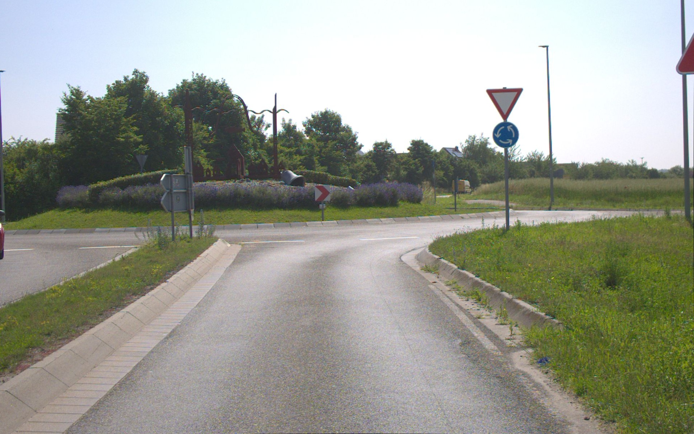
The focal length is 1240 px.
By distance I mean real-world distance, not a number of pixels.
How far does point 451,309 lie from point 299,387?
5.64m

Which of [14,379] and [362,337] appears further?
[362,337]

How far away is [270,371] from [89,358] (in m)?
1.58

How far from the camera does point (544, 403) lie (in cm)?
742

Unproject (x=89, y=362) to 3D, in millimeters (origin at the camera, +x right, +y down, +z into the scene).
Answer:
(-1914, 1116, 9282)

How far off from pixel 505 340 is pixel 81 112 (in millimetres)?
66865

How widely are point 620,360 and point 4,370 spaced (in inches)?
156

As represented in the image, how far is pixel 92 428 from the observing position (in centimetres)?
662

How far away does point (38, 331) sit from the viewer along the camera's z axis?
9.76m

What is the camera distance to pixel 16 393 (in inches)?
292

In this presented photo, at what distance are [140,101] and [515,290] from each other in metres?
66.9

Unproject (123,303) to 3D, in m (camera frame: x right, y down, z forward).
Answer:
(-2.29, 0.93, 12.86)

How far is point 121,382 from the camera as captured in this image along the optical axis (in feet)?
27.1

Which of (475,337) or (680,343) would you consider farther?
(475,337)

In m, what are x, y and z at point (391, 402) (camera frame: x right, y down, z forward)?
(0.28, 1.14, 7.49)

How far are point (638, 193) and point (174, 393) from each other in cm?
6347

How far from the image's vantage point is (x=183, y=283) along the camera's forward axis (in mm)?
16627

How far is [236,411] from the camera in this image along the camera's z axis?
713cm

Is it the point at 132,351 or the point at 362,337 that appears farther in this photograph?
the point at 362,337

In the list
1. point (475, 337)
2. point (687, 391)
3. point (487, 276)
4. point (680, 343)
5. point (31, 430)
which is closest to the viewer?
point (31, 430)

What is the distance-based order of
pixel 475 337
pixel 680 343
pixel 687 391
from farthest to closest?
pixel 475 337 > pixel 680 343 > pixel 687 391

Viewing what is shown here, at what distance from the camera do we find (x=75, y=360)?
908 cm

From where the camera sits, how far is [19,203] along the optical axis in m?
70.7
